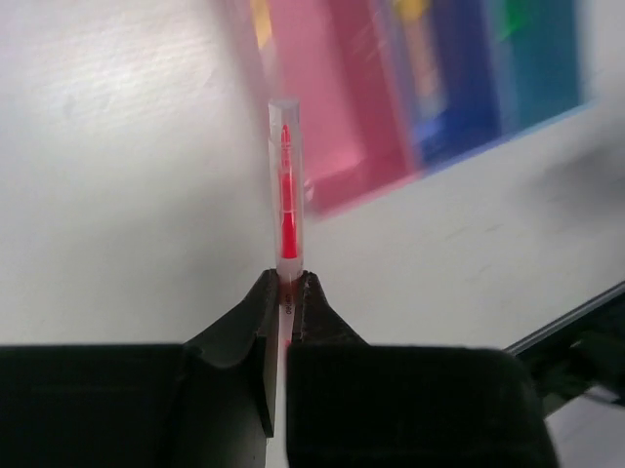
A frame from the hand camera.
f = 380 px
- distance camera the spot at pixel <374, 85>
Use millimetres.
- 255 millimetres
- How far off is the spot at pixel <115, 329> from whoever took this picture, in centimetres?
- 27.6 centimetres
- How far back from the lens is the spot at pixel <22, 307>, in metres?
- 0.253 metres
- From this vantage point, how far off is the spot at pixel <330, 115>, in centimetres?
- 28.6 centimetres
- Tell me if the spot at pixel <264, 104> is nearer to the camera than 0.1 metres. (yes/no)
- no
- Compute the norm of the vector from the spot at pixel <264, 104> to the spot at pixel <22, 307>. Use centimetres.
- 21.4 centimetres
